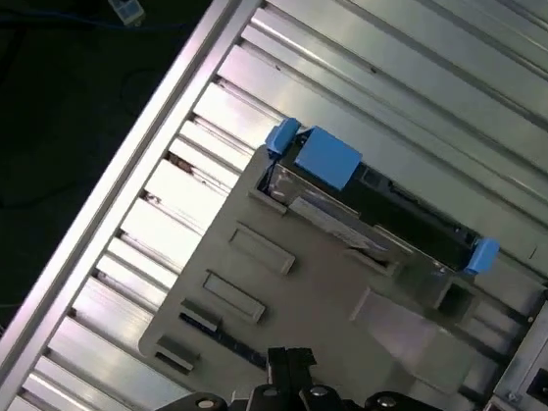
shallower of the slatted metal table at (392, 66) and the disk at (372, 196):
The disk.
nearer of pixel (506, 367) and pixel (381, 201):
Pixel (381, 201).
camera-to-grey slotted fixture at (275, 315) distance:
32.4 cm.
